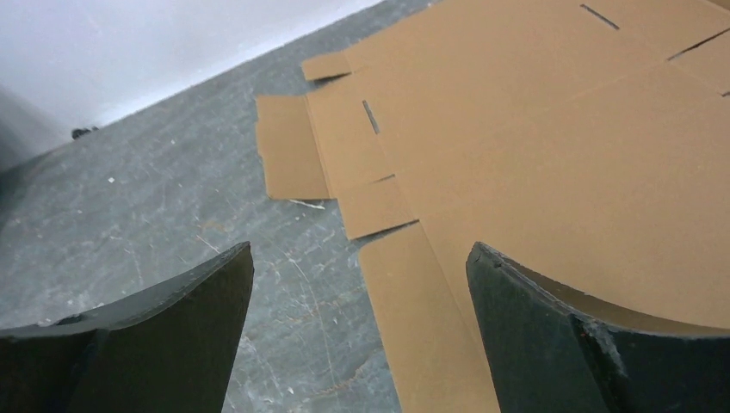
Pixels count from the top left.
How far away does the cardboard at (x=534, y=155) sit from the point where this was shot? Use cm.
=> 31.1
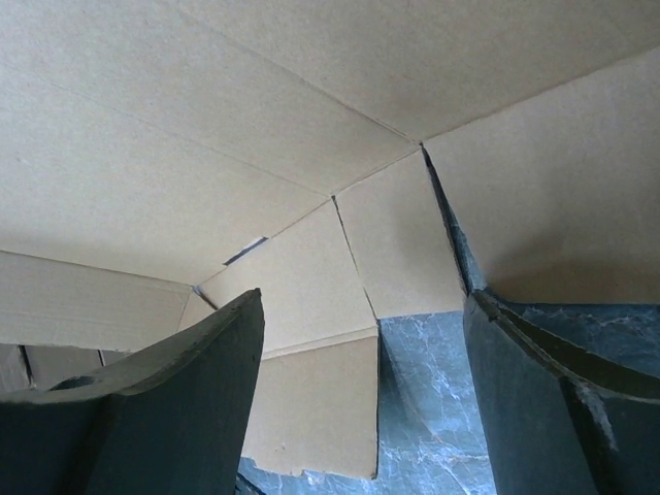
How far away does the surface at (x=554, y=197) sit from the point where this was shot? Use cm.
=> 12.0
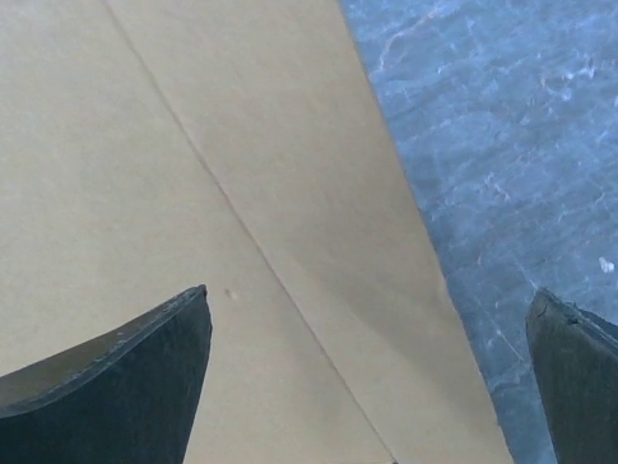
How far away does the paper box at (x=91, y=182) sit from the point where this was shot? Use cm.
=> 19.4
